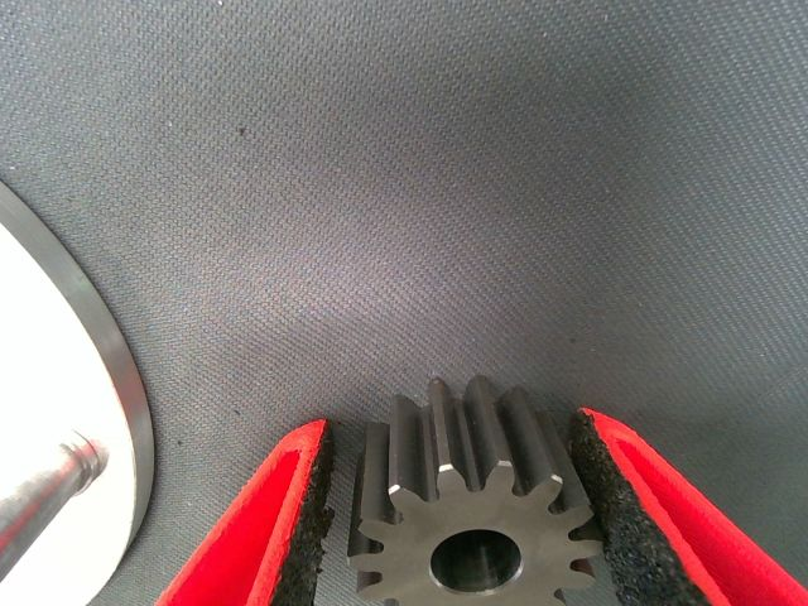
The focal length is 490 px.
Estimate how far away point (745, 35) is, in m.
0.073
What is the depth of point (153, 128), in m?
0.077
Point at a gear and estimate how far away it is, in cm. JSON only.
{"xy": [470, 498], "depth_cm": 7.1}
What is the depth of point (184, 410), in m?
0.096
